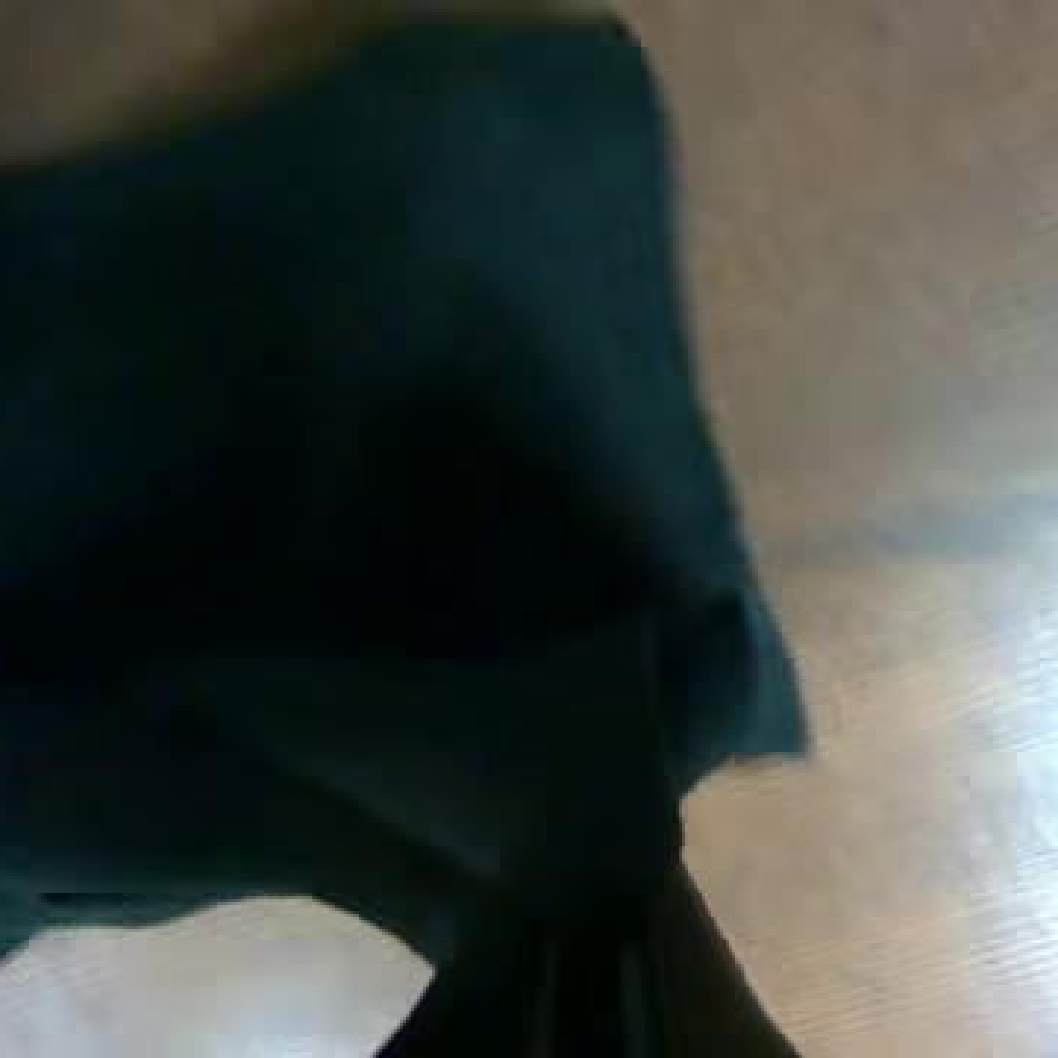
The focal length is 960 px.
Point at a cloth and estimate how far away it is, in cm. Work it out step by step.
Pixel: (198, 545)
Opposite edges: (60, 163), (230, 896)
Size in the image = sqrt((230 - 60)**2 + (896 - 163)**2) = 752 px
True size ~ 15.0 cm
Distance = focal length * true size / size in the image = 960 * 15.0 / 752 = 19.1 cm
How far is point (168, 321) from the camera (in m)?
0.18
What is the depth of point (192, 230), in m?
0.18
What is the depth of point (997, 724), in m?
0.18
